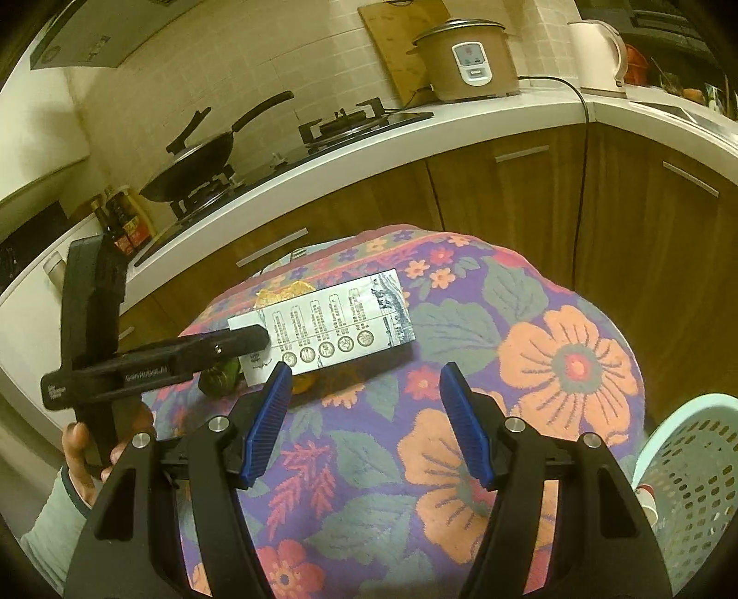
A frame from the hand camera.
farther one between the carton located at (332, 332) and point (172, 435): point (172, 435)
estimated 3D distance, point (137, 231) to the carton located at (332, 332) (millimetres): 1053
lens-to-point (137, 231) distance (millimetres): 779
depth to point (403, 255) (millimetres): 325
